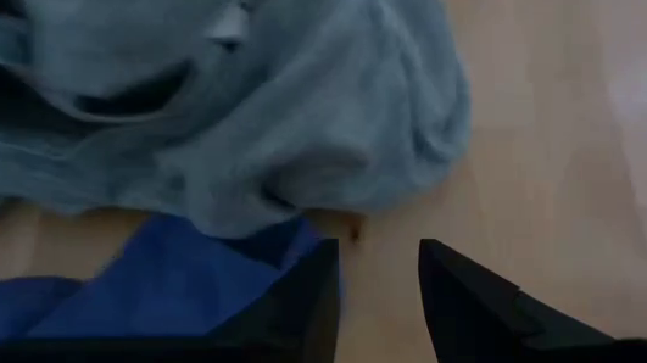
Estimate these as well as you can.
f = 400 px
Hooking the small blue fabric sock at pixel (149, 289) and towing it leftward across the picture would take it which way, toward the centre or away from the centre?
away from the centre

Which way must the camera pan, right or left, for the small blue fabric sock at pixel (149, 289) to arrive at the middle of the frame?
left

